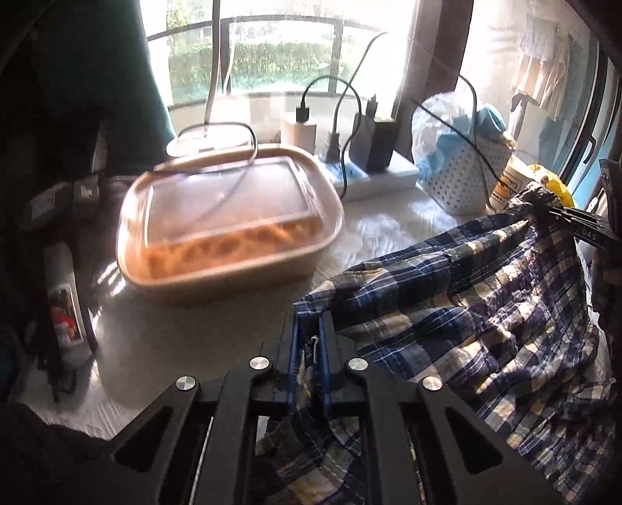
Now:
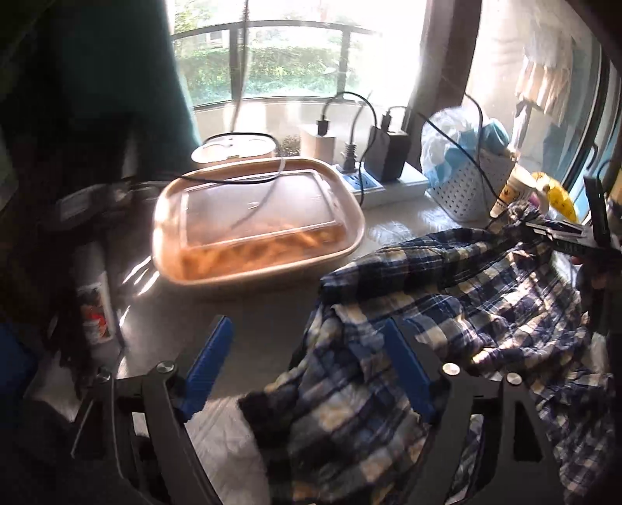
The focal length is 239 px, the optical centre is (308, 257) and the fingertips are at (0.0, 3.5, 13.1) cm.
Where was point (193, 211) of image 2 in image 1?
[158, 204]
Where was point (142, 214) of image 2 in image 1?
[111, 211]
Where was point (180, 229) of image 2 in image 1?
[145, 225]
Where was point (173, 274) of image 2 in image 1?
[138, 273]
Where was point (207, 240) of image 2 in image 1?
[173, 236]
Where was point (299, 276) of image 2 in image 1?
[271, 274]
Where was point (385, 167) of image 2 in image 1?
[371, 156]
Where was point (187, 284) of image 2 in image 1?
[152, 284]
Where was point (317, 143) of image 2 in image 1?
[296, 131]
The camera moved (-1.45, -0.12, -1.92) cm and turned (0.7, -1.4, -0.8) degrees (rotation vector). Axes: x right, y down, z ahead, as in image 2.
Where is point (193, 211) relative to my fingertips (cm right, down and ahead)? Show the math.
Same point in image 1: (158, 204)
Lens distortion: too large to triangulate
Estimated depth ≈ 16.9 cm
Right of the camera ≈ -9.0 cm
Down from the camera ≈ -3.6 cm
Offset = (right, down, depth) − fingertips = (-9.0, -3.6, 16.9) − (0.0, 3.5, 13.1) = (-9.0, -7.1, 3.8) cm
Between the fingers? no
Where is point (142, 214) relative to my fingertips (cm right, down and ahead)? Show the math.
Same point in image 1: (111, 211)
Lens distortion: too large to triangulate
Estimated depth ≈ 16.8 cm
Right of the camera ≈ -14.3 cm
Down from the camera ≈ -3.7 cm
Offset = (right, down, depth) − fingertips = (-14.3, -3.7, 16.8) − (0.0, 3.5, 13.1) = (-14.3, -7.2, 3.7) cm
Between the fingers? no
